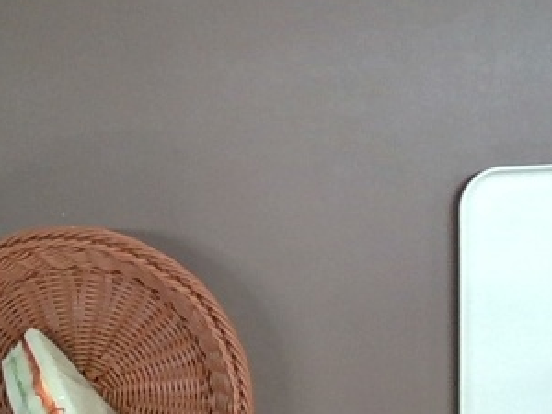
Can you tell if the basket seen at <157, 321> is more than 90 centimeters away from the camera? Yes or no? No
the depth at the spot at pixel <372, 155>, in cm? 61.6 centimeters
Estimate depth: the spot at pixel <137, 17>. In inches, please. 23.9 inches
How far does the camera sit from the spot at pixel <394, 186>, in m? 0.618 meters
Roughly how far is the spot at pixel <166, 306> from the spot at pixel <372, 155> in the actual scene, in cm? 21.6 centimeters
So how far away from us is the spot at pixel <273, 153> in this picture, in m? 0.614 meters
